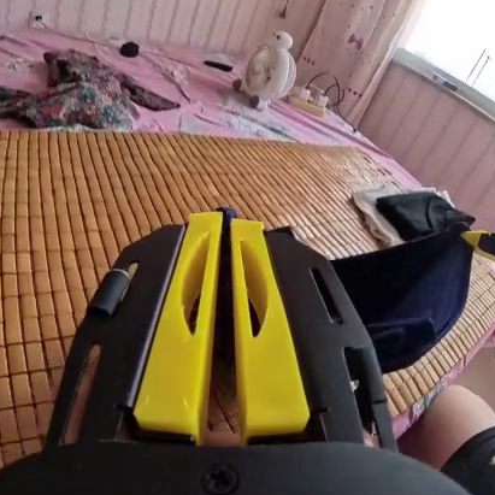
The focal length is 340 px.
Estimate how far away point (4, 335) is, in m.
0.326
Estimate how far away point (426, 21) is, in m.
1.654
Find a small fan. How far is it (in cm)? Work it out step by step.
Pixel: (271, 71)
Edges: (246, 97), (291, 51)
Apparent size = sqrt((291 - 246)**2 + (97 - 51)**2) = 64 px
Actual size ~ 23.7 cm
Depth = focal length * actual size / apparent size = 340 * 23.7 / 64 = 125.9 cm
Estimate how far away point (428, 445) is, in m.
0.402
